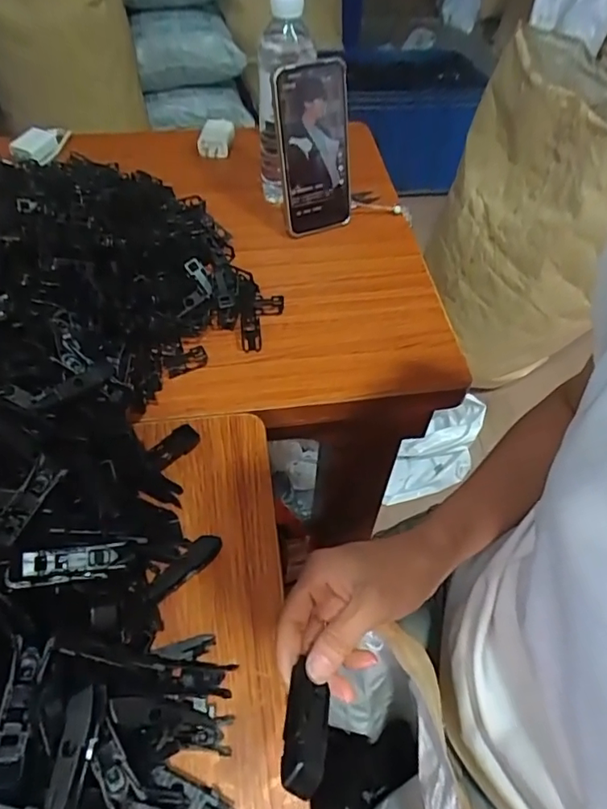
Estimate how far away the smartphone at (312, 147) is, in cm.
57.8
